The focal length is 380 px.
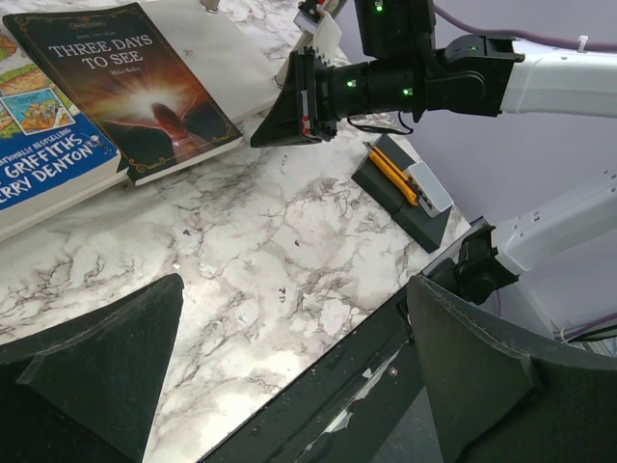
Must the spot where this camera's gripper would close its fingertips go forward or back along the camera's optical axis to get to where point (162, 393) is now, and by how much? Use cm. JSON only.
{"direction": "forward", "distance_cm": 20.2}

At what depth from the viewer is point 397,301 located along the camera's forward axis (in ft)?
1.919

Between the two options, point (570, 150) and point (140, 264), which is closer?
point (140, 264)

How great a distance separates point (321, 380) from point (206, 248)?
20.8cm

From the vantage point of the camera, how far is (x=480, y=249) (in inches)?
20.98

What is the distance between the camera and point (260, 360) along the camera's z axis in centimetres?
41.9

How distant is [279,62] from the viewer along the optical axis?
723 millimetres

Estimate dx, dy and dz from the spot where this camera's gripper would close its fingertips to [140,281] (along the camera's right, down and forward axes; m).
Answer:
(-0.170, 0.028, 0.239)

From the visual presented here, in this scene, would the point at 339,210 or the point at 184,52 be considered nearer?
the point at 184,52

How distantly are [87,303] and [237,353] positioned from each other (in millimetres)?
156

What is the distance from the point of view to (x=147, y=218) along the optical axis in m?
0.425

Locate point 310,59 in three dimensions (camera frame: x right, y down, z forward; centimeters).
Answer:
(-0.1, -19.4, 41.2)

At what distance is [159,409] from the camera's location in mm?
344

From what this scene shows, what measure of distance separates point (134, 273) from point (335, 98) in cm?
28.5

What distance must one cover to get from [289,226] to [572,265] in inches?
23.65

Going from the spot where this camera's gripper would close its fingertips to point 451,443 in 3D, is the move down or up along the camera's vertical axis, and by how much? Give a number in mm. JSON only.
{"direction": "down", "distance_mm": 39}

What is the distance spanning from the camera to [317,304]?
49.9 centimetres

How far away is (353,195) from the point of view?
65.0 cm

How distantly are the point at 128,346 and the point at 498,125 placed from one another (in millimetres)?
827

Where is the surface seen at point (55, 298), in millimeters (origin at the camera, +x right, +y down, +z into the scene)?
(-233, 57, 340)

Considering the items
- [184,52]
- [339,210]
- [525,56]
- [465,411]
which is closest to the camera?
[465,411]

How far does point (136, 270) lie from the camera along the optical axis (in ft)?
1.285

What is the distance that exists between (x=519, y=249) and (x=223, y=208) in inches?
15.33

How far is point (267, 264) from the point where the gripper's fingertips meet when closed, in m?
0.340

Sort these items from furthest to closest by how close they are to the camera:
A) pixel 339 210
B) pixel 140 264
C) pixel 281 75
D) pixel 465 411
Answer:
pixel 339 210 → pixel 281 75 → pixel 140 264 → pixel 465 411

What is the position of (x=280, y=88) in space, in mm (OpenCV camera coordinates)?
(-48, -223, 568)

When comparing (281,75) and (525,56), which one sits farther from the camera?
(281,75)
